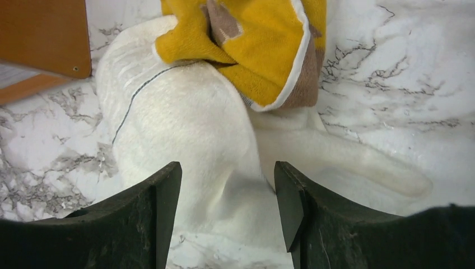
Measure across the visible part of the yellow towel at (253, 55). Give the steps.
True span ≈ 12.8 cm
Edge pixels: (159, 55), (323, 55)
Span in pixels = 323 − 159 = 164 px
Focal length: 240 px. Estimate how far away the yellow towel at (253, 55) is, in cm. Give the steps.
Distance from the camera = focal length × true span / span in pixels = 240 × 12.8 / 164 = 18.7 cm
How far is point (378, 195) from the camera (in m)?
0.19
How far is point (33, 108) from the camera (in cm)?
34.4
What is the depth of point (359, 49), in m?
0.20
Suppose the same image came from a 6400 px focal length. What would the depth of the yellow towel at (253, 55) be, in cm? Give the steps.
Distance from the camera = focal length × true span / span in pixels = 6400 × 12.8 / 164 = 499.5 cm
